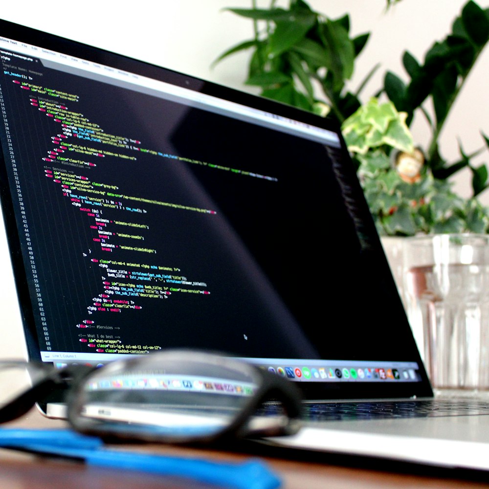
- how far is the green leaf @ (x=339, y=53) from the spot at pixel (x=65, y=348) in real life
- Around 352 millimetres
- Please estimate how far the spot at pixel (x=257, y=218) lies from the spot at pixel (x=220, y=338).
- Around 61 millimetres
- Please tell me the depth of the green leaf @ (x=339, y=53) as seen from the camera.
- Around 620 millimetres
- Which sits further from the lens, the spot at pixel (x=218, y=65) or the spot at pixel (x=220, y=338)?
- The spot at pixel (x=218, y=65)
